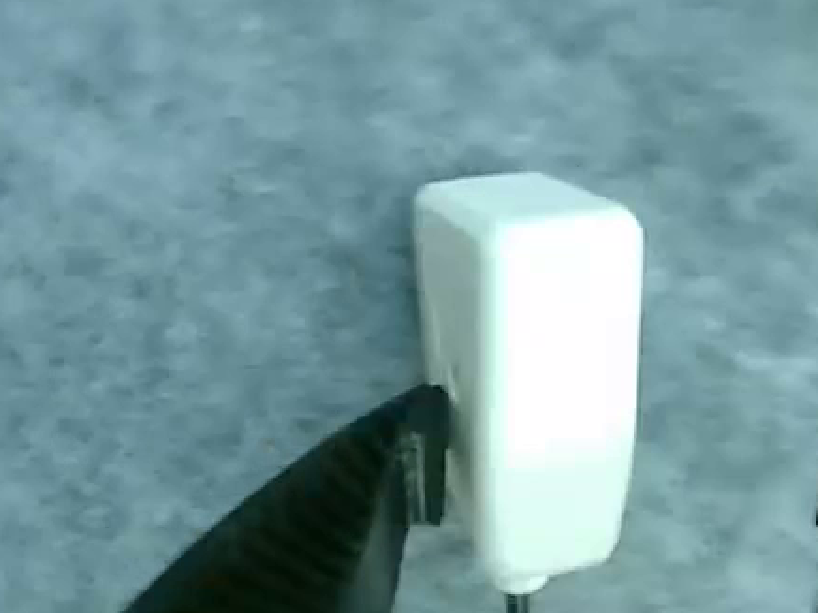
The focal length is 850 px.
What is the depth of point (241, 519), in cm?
9.3
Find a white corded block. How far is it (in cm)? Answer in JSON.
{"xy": [529, 258], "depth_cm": 10.1}
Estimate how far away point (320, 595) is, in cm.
8.6
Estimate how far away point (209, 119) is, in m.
0.12
